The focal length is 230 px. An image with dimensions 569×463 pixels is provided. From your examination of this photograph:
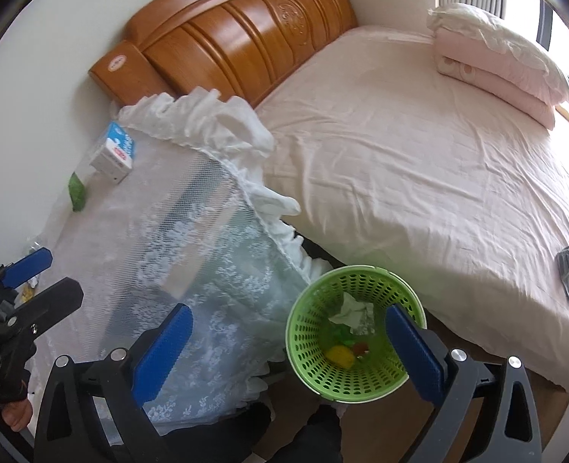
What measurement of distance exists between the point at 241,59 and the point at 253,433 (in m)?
1.27

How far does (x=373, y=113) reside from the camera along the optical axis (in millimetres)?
632

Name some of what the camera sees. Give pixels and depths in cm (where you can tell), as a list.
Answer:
- green wrapper (77,189)
- green perforated waste basket (311,324): 53.8 cm
- yellow foam net (340,355)

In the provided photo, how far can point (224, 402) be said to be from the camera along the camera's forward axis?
47.5 cm

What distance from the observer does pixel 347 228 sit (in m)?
0.52

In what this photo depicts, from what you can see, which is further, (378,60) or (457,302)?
(378,60)

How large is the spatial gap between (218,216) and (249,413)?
0.81 meters

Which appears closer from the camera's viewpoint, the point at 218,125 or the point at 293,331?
the point at 218,125

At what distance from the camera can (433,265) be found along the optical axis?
414 mm

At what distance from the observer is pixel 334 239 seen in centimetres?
53.7

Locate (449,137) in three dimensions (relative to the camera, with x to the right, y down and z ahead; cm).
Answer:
(49.2, -28.9, 53.2)

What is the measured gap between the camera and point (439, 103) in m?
0.60

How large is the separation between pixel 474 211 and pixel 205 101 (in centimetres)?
59.7

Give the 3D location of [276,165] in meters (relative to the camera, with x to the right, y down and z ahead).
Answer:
(-0.022, -0.182, 0.625)

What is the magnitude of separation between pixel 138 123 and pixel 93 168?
15.4 centimetres

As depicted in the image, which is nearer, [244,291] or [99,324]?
[99,324]

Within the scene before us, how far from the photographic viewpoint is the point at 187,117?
279 millimetres

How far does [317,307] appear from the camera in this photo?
525 millimetres
